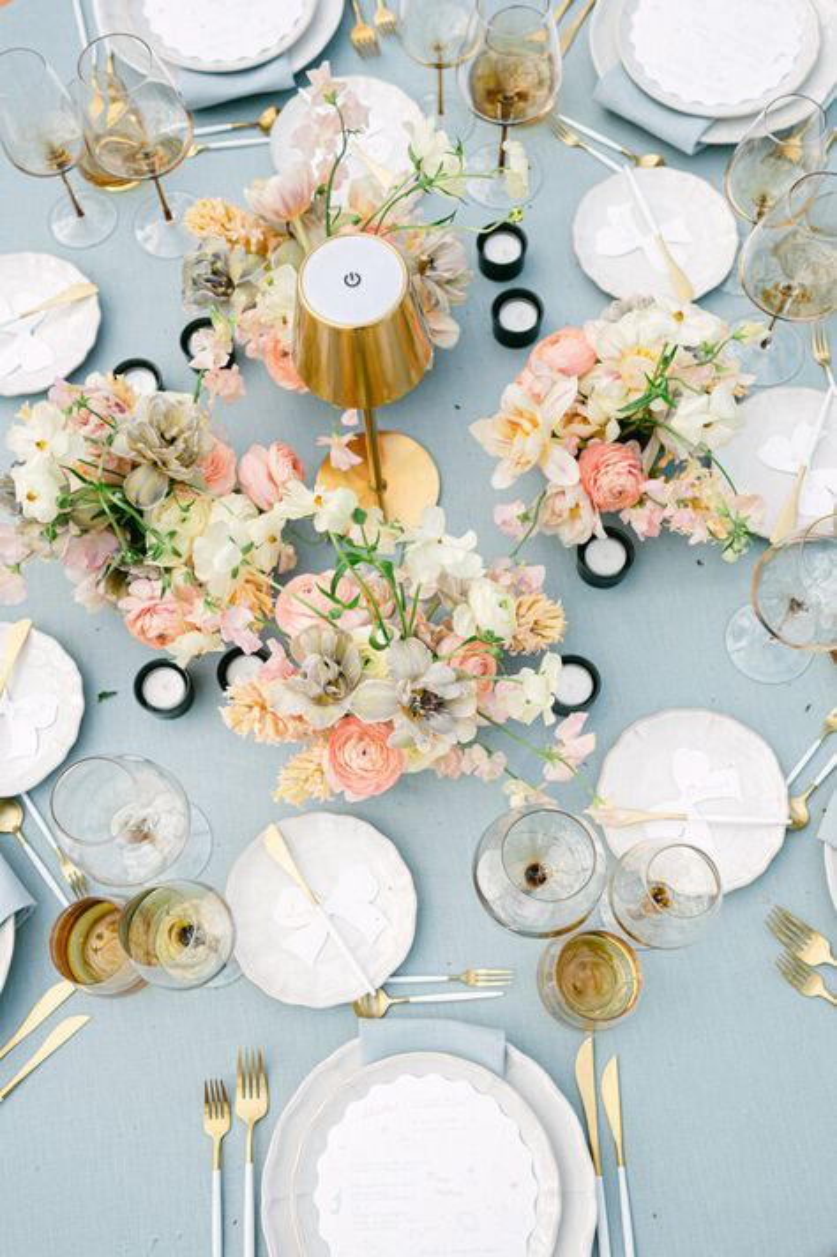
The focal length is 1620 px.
Query: How far is the folded napkin seen at (x=433, y=1040) from where the picture was taken? A rough figure will do. Use a full sentence.
Result: In this image, the depth of the folded napkin seen at (x=433, y=1040) is roughly 142 cm.
Query: I'm about to grab the gold table lamp seen at (x=368, y=366). How wide is it? A rough figure will do. Use a full sentence.
Result: The real-world width of the gold table lamp seen at (x=368, y=366) is close to 11 cm.
Query: I want to know how far the gold fork seen at (x=461, y=977) is from the camera. A rough figure will do. Use a full sentence.
Result: Seen from the camera, the gold fork seen at (x=461, y=977) lies at a depth of 145 cm.
